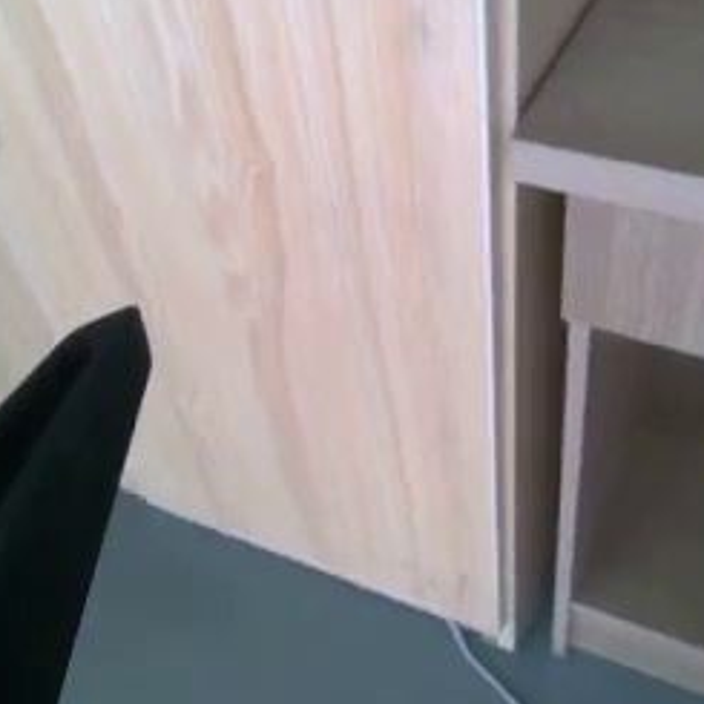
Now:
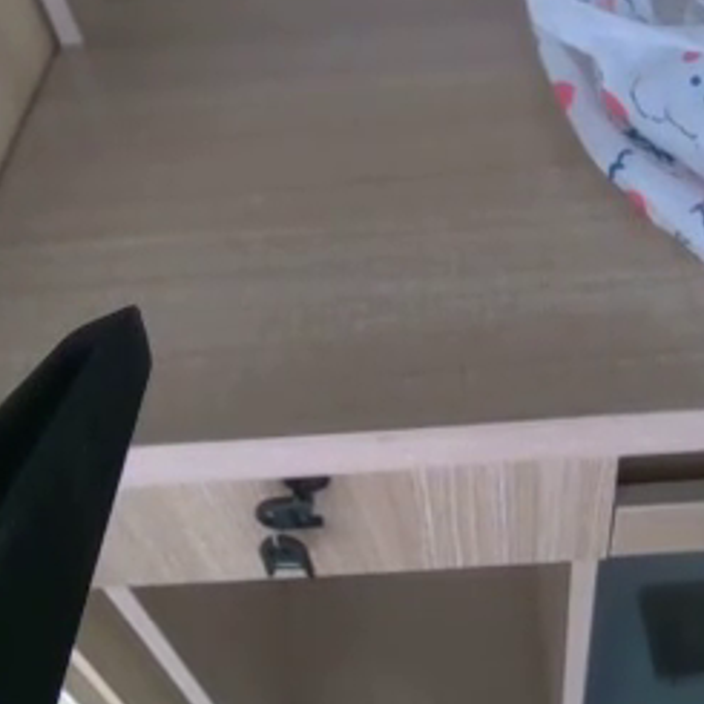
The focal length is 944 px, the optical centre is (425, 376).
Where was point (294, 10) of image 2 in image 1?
out of view
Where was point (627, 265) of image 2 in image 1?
out of view
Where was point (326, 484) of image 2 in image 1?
out of view
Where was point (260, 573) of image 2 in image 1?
out of view
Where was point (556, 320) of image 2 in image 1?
out of view
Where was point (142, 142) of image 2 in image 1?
out of view
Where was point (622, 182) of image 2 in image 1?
out of view
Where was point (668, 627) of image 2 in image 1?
out of view
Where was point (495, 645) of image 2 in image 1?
out of view
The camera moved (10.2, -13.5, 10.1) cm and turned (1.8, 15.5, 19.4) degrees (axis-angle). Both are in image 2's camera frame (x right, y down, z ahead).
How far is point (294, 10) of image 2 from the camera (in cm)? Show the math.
In image 1: out of view, so can't triangulate
Depth ≈ 60.0 cm
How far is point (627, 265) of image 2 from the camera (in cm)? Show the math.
In image 1: out of view, so can't triangulate
Depth ≈ 44.2 cm
